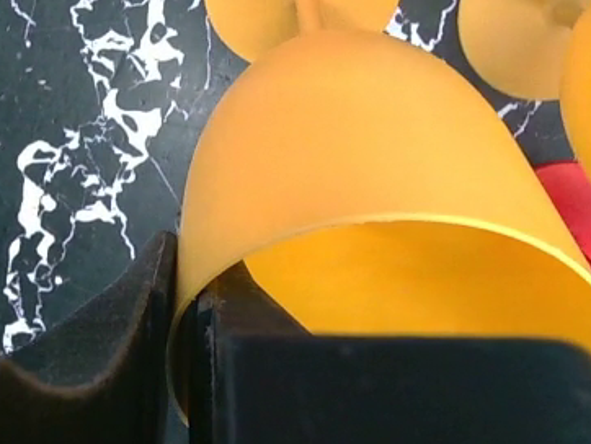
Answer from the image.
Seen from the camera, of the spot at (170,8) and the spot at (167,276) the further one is the spot at (170,8).
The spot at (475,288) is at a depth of 6.2 inches.
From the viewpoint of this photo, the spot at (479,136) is 4.7 inches away.
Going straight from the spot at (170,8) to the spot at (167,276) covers 6.9 inches.
